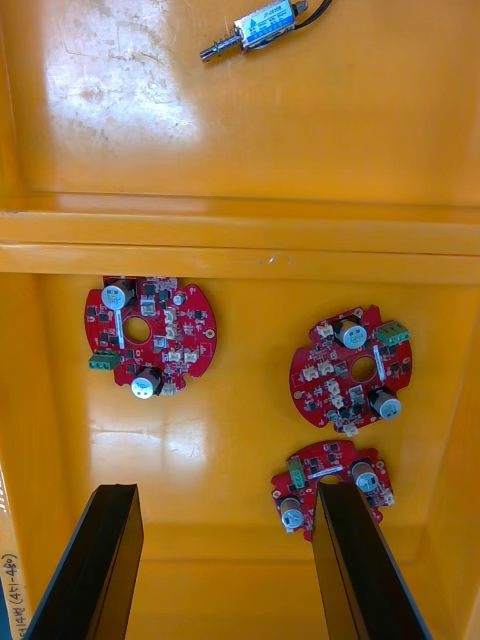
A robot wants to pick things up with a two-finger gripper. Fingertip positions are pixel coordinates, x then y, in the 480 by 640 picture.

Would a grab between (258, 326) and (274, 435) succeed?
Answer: No

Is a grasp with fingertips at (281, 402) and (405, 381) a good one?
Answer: Yes

